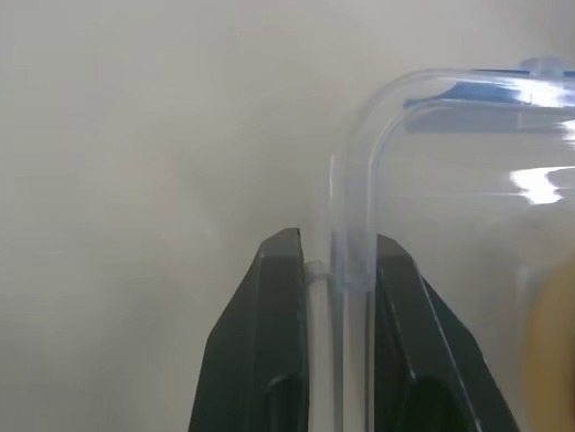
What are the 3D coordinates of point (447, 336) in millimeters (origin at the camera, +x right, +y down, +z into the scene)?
(24, 18, 65)

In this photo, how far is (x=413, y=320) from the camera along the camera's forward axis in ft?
0.22

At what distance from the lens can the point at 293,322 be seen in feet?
0.21

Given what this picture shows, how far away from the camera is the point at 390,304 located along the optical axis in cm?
6.9

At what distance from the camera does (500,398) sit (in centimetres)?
6.0

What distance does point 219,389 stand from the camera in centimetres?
6.1

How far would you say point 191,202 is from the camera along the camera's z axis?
12.3cm

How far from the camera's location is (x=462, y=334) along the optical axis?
0.07 metres

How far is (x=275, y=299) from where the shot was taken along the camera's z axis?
0.226ft

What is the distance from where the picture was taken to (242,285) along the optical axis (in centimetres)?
7.5
